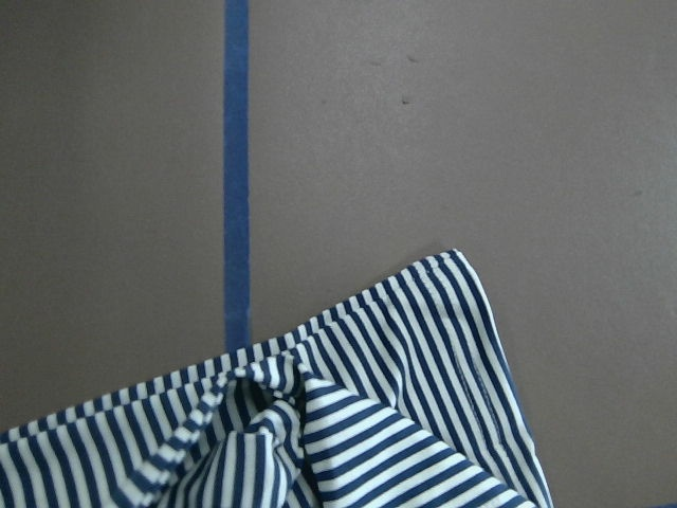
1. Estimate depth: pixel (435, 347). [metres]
0.199
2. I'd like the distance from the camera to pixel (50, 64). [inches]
7.4
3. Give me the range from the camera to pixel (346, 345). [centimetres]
19.2
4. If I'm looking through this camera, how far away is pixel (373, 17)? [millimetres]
224
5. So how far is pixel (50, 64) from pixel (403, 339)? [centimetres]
17.5
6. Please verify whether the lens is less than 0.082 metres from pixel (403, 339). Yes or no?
no
